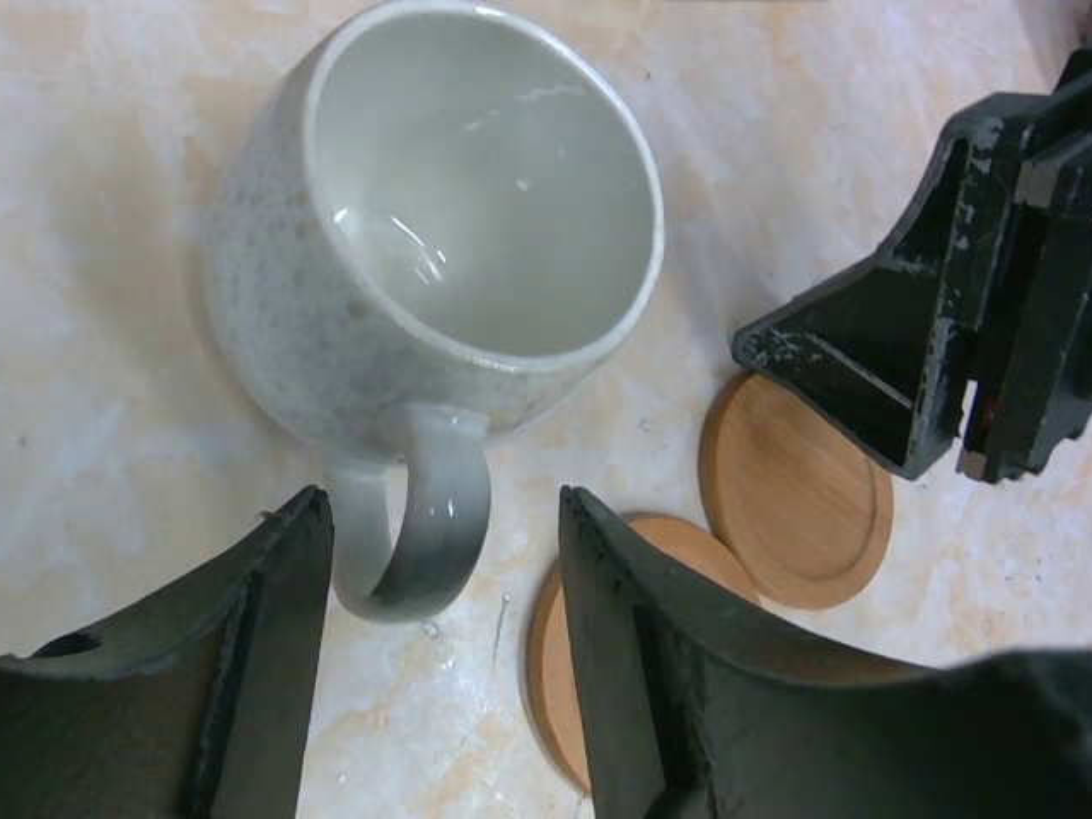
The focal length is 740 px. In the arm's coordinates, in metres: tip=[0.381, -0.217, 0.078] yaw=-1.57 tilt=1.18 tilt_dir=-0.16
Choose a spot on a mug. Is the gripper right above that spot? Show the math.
Mug: at (434, 246)
Where the gripper would land: (443, 505)
Offset right in the image ≈ 0.004 m
Offset up in the image ≈ 0.068 m
Image right, in the arm's axes = (cos(yaw), sin(yaw)) = (cos(-1.57), sin(-1.57)) = (0.001, -1.000)
Image up, in the arm's axes = (-sin(yaw), cos(yaw)) = (1.000, 0.001)
Move = offset right · image right + offset up · image up = 0.004 · (0.001, -1.000) + 0.068 · (1.000, 0.001) = (0.068, -0.004) m
Goal = tip + move = (0.381, -0.217) + (0.068, -0.004) = (0.449, -0.221) m
Distance to move = √(0.068² + (-0.004)²) = 0.068 m
Lined up (within 0.02 m)? 0.068 ≥ 0.02, so no
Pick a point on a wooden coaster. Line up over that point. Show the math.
Wooden coaster: at (795, 490)
Where the gripper would land: (443, 505)
Offset right in the image ≈ 0.160 m
Offset up in the image ≈ 0.024 m
Image right, in the arm's axes = (cos(yaw), sin(yaw)) = (cos(-1.57), sin(-1.57)) = (0.001, -1.000)
Image up, in the arm's axes = (-sin(yaw), cos(yaw)) = (1.000, 0.001)
Move = offset right · image right + offset up · image up = 0.160 · (0.001, -1.000) + 0.024 · (1.000, 0.001) = (0.024, -0.160) m
Goal = tip + move = (0.381, -0.217) + (0.024, -0.160) = (0.405, -0.377) m
Distance to move = √(0.024² + (-0.160)²) = 0.162 m
Lined up before moving (within 0.02 m)? 0.162 ≥ 0.02, so no
